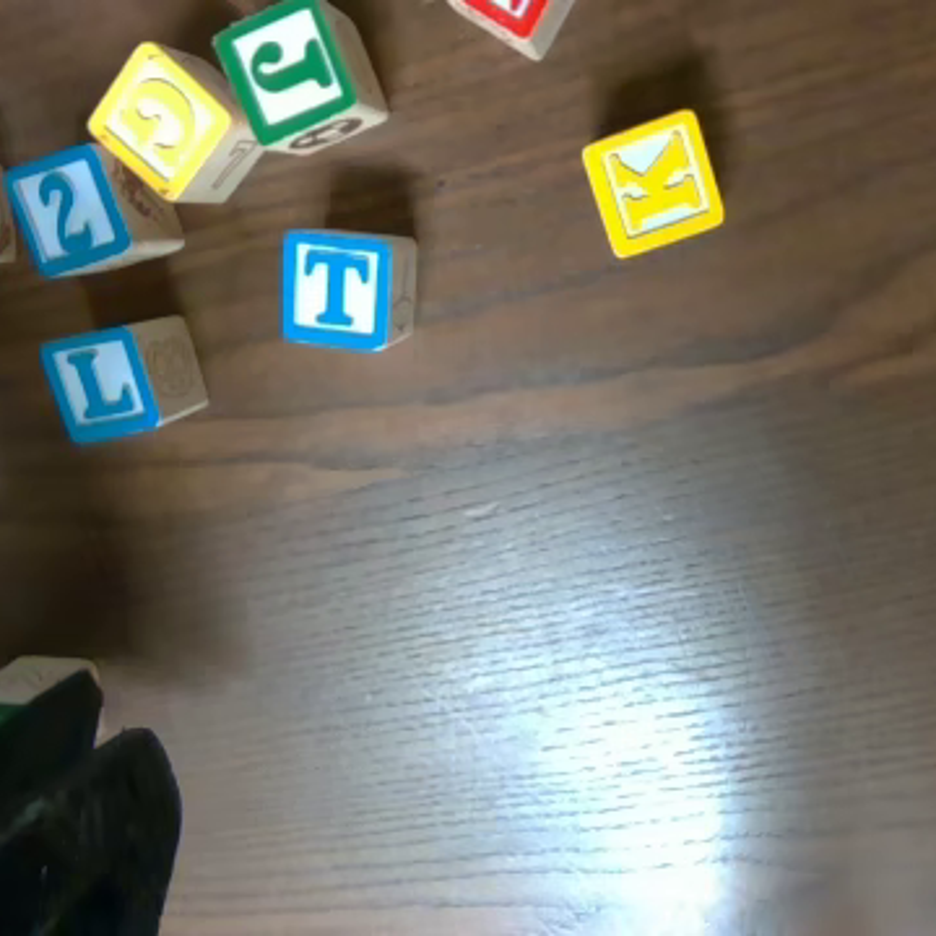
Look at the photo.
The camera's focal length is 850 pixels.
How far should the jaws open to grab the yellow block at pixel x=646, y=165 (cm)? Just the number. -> 3.0
